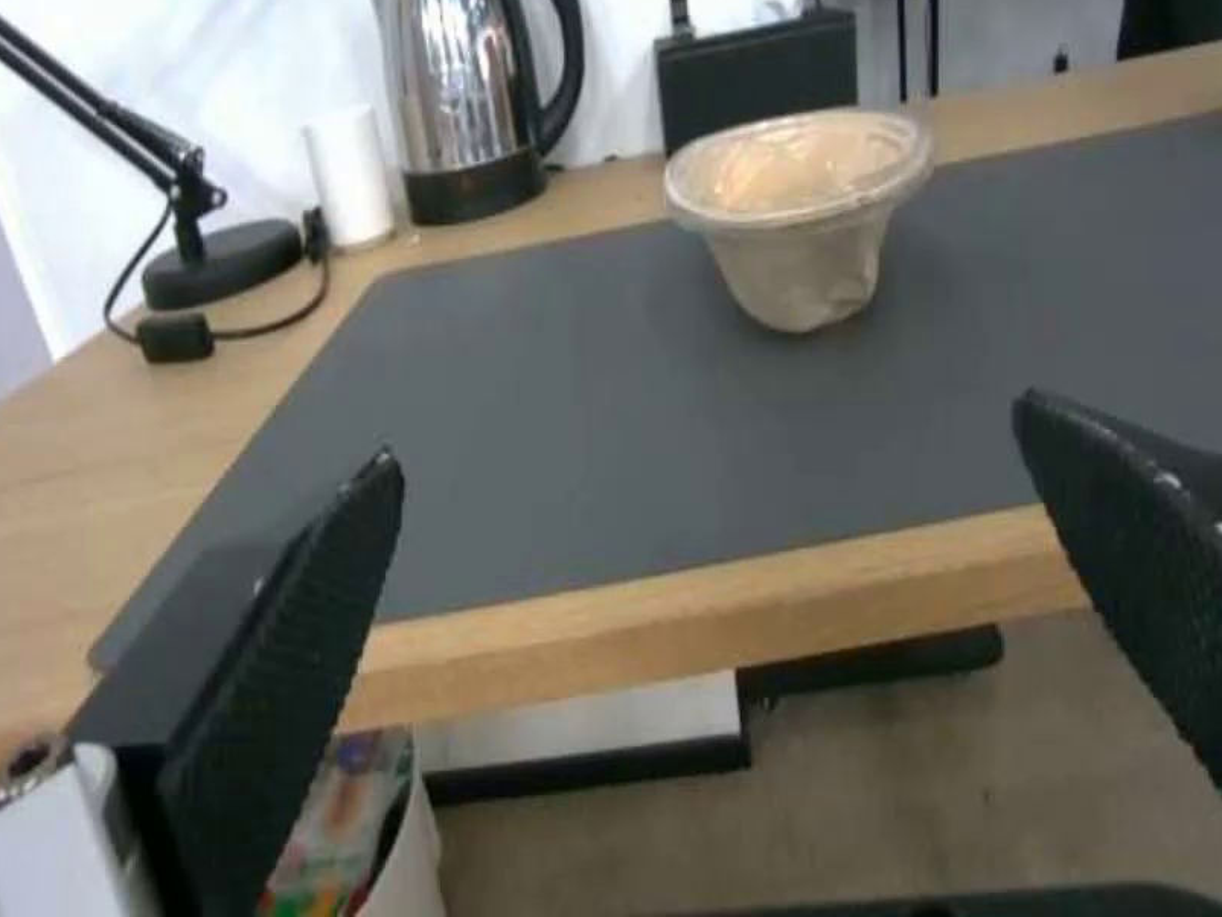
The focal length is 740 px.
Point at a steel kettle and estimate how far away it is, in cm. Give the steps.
Position in the image: (476, 134)
Edges: (386, 64), (583, 41)
Size in the image = √((583 − 386)² + (64 − 41)²) = 198 px
True size ≈ 19.8 cm
Distance = focal length × true size / size in the image = 740 × 19.8 / 198 = 74.0 cm
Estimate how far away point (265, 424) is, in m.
0.44
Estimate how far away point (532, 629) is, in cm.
26.1
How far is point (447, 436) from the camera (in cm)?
38.5
